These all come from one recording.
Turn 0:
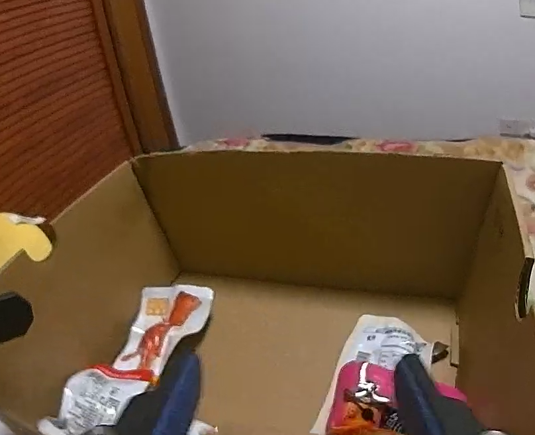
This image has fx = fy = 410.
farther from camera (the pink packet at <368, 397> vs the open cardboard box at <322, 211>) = the open cardboard box
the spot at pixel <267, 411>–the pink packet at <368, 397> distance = 3 inches
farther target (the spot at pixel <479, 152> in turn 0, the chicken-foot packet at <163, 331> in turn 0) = the spot at pixel <479, 152> in turn 0
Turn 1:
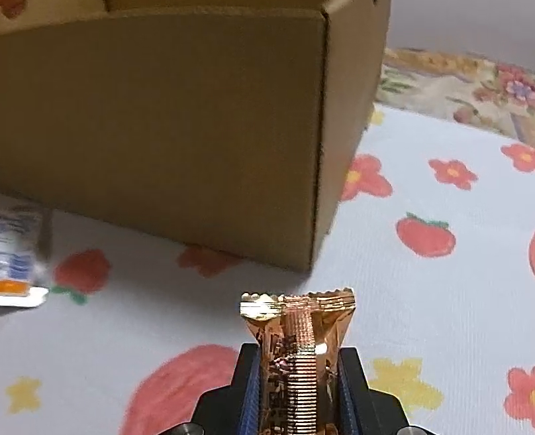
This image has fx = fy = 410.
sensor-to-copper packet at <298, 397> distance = 4 inches
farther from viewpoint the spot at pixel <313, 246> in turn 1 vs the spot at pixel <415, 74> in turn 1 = the spot at pixel <415, 74> in turn 1
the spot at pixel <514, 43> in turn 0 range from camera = 59 inches
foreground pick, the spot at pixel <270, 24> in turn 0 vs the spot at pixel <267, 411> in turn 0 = the spot at pixel <267, 411> in turn 0
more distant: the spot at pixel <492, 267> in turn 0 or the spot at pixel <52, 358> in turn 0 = the spot at pixel <52, 358> in turn 0
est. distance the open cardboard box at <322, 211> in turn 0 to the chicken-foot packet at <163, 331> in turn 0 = 6 inches
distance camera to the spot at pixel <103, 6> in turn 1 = 15 inches
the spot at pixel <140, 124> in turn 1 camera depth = 6 inches
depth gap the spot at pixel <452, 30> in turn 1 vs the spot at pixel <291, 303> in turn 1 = 63 inches
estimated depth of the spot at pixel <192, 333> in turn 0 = 12 inches
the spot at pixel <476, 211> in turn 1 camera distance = 9 inches
